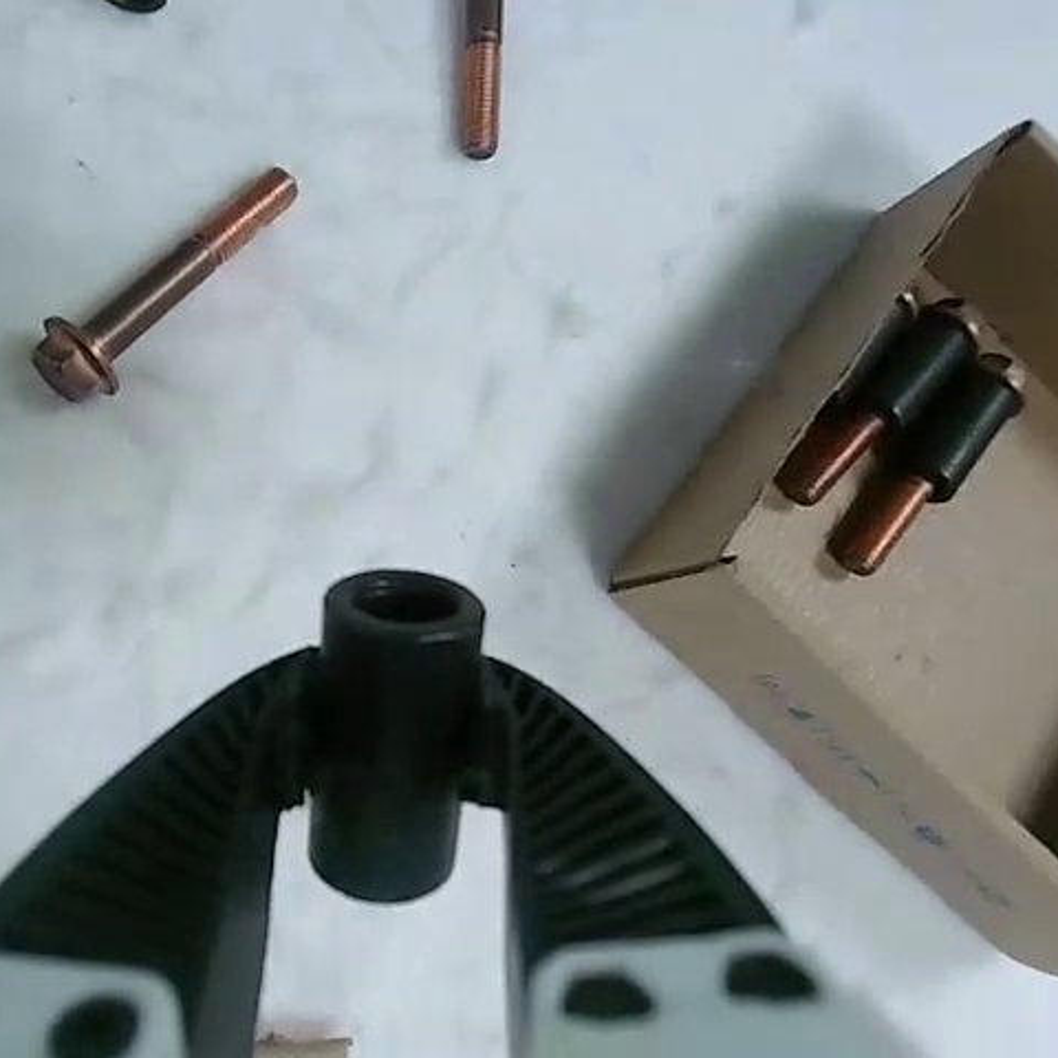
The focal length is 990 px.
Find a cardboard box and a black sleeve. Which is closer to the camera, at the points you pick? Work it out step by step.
Cardboard box: pixel (1001, 726), depth ≈ 27.0 cm
Black sleeve: pixel (389, 772), depth ≈ 12.1 cm
Comparison: 12.1 < 27.0
Answer: black sleeve
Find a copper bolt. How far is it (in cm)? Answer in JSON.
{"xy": [162, 285], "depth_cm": 21.9}
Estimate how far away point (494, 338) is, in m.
0.25
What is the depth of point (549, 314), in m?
0.25
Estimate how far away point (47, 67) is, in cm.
22.9
